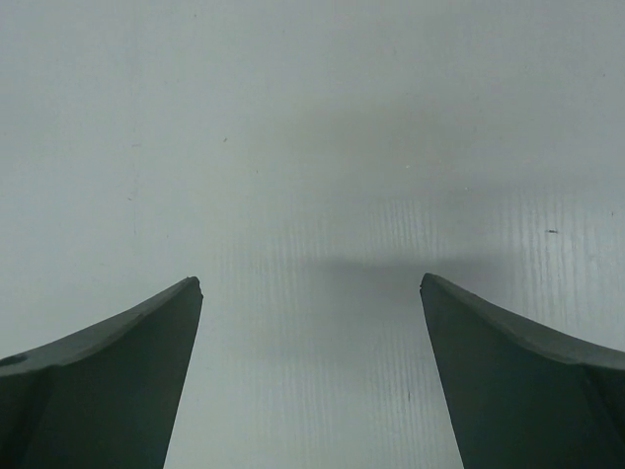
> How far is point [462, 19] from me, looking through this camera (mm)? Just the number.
238
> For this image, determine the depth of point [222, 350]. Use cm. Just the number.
28
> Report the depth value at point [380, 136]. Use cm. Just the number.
24
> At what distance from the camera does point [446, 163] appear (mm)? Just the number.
227
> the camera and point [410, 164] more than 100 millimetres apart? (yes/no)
yes
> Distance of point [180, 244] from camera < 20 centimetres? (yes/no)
no
